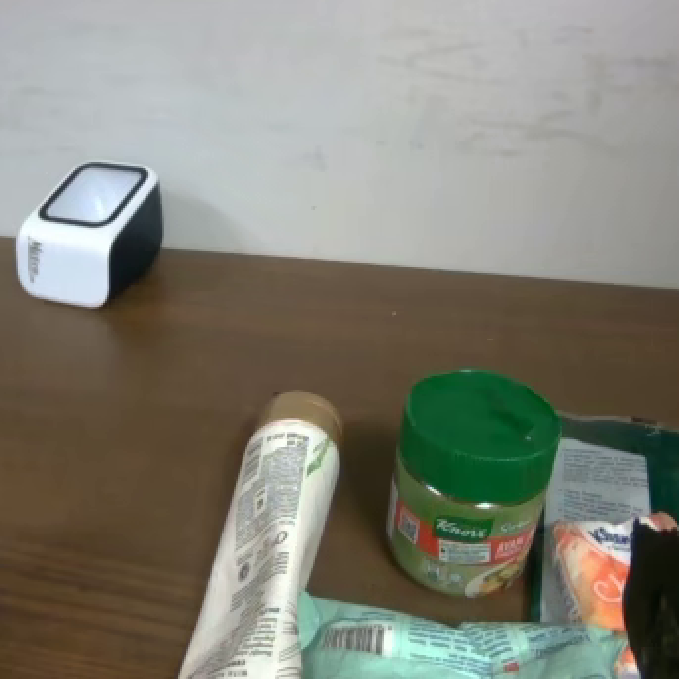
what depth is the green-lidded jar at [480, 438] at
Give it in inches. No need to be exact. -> around 10in
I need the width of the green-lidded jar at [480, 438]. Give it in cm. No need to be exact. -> around 6cm
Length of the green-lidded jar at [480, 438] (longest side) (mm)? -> around 101mm
